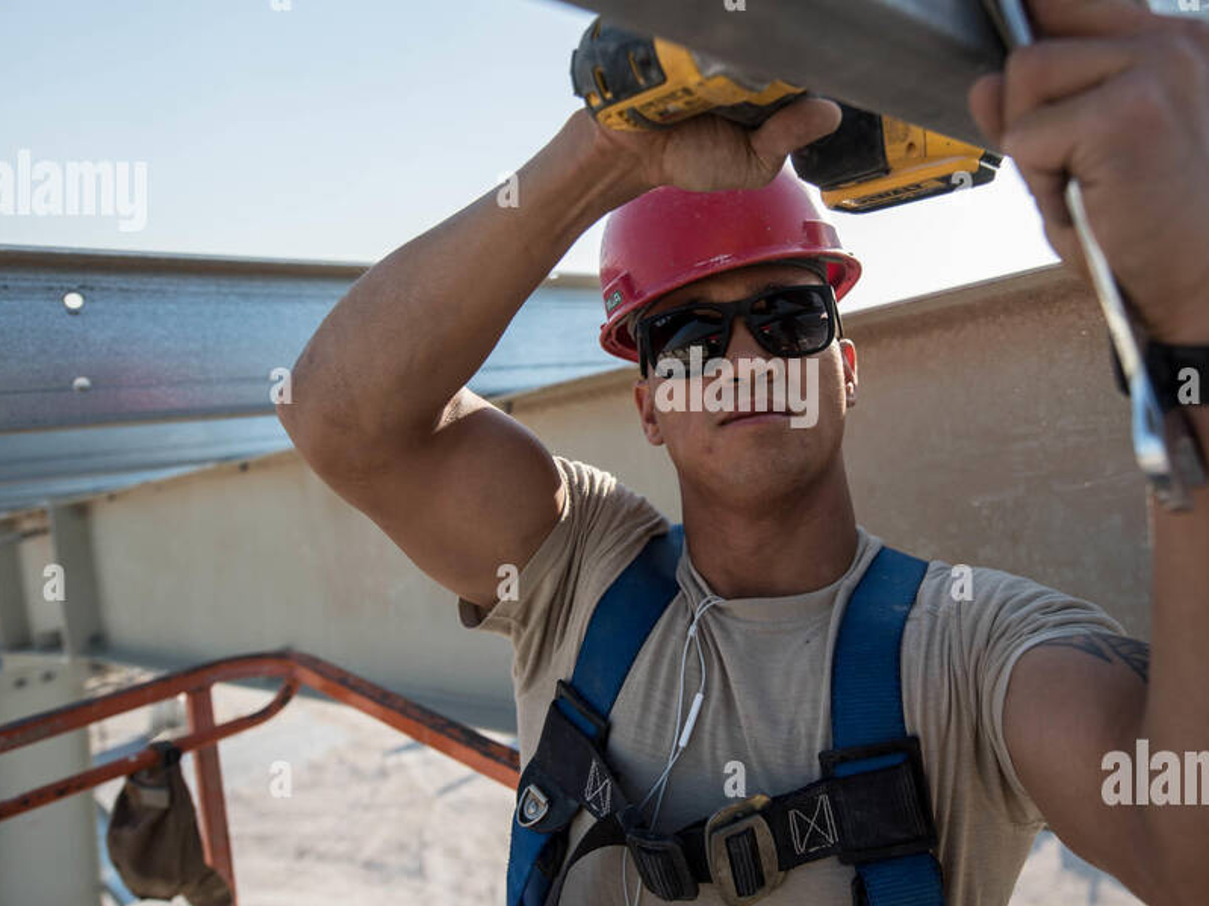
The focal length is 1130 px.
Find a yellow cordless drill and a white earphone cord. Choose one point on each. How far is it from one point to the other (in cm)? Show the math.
Yellow cordless drill: pixel (745, 100), depth ≈ 53.9 cm
White earphone cord: pixel (660, 790), depth ≈ 82.2 cm
Difference in the image plane ≈ 41.8 cm
Depth difference = 82.2 - 53.9 = 28.3 cm
Distance = √(difference in the image plane² + depth difference²) = √(41.8² + 28.3²) = 50.5 cm
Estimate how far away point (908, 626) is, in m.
0.82
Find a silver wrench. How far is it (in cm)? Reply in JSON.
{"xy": [1150, 416], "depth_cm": 41.3}
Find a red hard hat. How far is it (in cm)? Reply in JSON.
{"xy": [708, 245], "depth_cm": 92.6}
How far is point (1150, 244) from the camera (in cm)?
46.2
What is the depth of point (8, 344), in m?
1.05
